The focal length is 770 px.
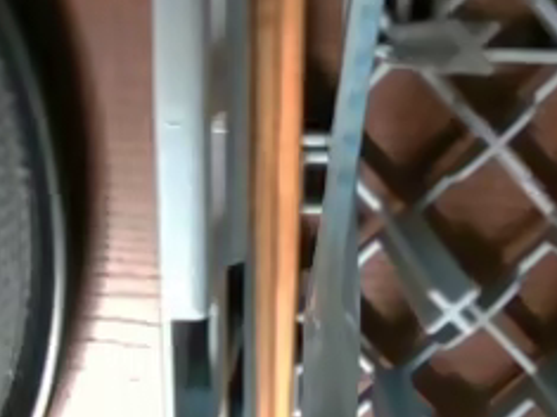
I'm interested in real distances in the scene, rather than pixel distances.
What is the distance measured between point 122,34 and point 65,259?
0.071m

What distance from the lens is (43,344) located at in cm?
24.8

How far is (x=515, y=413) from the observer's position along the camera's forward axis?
0.240 metres

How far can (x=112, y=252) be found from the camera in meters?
0.249

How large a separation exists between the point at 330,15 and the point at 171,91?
98 millimetres

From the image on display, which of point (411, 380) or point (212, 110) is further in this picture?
point (411, 380)

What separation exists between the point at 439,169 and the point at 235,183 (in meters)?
0.081

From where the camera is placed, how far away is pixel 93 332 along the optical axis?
25.4 centimetres

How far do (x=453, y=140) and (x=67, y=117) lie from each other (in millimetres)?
118

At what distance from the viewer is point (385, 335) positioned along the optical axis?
249 mm

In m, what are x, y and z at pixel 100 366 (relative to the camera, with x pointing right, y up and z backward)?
(-0.058, -0.052, -0.256)

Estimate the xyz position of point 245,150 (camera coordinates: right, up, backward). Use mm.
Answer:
(-7, 14, -187)

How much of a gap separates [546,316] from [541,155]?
0.179 ft

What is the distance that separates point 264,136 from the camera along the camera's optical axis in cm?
20.4

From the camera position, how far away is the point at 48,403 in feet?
0.825

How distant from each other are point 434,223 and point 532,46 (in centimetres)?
6.1

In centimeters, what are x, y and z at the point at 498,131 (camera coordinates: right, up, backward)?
(6.5, 2.2, -22.1)

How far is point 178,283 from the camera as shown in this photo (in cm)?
14.5

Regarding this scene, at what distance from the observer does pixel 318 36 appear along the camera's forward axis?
0.737 feet
